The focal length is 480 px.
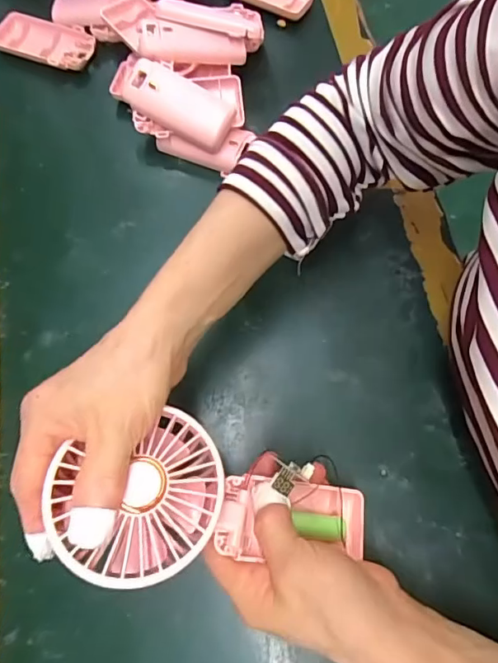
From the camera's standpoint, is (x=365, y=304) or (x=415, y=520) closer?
(x=415, y=520)

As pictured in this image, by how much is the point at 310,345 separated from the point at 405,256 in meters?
0.113

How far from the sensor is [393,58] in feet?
0.906

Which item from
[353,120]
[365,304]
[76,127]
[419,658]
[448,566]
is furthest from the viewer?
[76,127]

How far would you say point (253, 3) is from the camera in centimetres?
46.7

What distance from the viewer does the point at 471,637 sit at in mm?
265

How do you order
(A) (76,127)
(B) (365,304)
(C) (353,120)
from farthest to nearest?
1. (A) (76,127)
2. (B) (365,304)
3. (C) (353,120)

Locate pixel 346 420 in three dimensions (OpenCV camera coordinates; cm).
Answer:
(7.3, 6.4, 35.9)

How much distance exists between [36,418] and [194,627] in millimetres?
180

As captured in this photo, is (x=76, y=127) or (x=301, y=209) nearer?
(x=301, y=209)

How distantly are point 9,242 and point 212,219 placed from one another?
213 millimetres

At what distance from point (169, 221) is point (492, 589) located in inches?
14.10

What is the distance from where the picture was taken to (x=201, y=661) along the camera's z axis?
0.322 metres

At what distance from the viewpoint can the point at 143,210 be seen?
415mm

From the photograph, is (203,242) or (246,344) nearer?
(203,242)

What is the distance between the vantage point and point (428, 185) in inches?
13.02

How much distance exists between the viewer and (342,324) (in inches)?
14.99

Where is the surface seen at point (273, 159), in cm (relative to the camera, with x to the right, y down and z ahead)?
(1.5, -10.7, 29.0)

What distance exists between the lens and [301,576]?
24.0 cm

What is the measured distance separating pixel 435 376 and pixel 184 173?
274mm

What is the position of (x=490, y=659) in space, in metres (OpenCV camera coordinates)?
(0.125, 0.168, 0.258)

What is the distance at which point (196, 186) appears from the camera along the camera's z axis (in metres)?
0.419

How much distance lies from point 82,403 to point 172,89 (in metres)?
0.285
